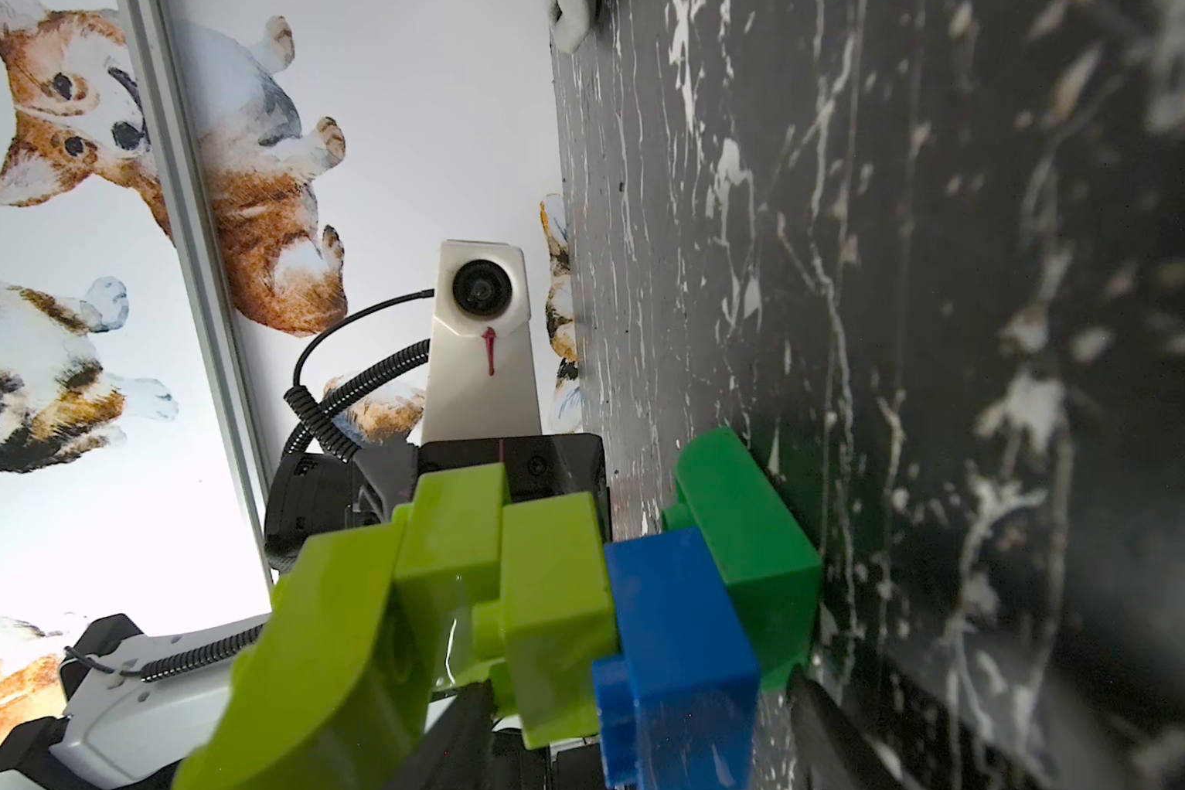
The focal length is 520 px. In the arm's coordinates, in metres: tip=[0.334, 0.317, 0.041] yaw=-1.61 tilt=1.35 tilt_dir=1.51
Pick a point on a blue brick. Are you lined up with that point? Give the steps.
Blue brick: pixel (678, 662)
Spot straight below the gripper: (648, 707)
Offset right in the image ≈ 0.008 m
Offset up in the image ≈ 0.019 m
Image right, in the arm's axes = (cos(yaw), sin(yaw)) = (cos(-1.61), sin(-1.61)) = (-0.039, -0.999)
Image up, in the arm's axes = (-sin(yaw), cos(yaw)) = (0.999, -0.039)
Move = offset right * image right + offset up * image up = 0.008 * (-0.039, -0.999) + 0.019 * (0.999, -0.039) = (0.019, -0.009) m
Target = tip + move = (0.334, 0.317) + (0.019, -0.009) = (0.353, 0.308) m
Distance to move = sqrt(0.019^2 + (-0.009)^2) = 0.021 m
Lined up (within 0.02 m)? 0.021 >= 0.02, so no
